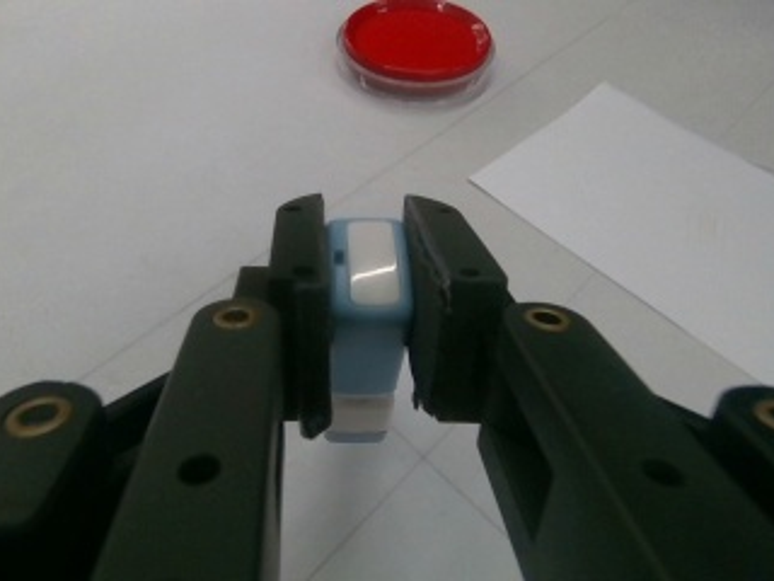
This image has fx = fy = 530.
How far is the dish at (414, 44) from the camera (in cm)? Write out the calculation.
True size ≈ 7.4 cm
Edges: (342, 48), (492, 48)
Apparent size = 492 - 342 = 150 px
Distance = focal length · true size / apparent size = 530 · 7.4 / 150 = 26.1 cm
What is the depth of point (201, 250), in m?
0.198
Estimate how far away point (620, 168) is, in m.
0.229
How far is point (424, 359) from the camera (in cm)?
9.2
